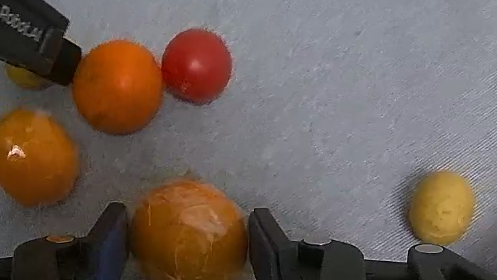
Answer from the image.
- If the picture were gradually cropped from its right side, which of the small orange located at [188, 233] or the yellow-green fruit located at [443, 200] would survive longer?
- The small orange.
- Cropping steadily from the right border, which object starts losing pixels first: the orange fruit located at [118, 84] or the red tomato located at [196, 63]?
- The red tomato.
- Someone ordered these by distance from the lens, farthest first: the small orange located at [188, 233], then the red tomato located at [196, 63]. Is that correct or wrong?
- Wrong.
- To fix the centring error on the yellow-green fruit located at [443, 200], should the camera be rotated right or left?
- Right.
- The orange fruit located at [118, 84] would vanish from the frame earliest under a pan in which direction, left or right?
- Right.
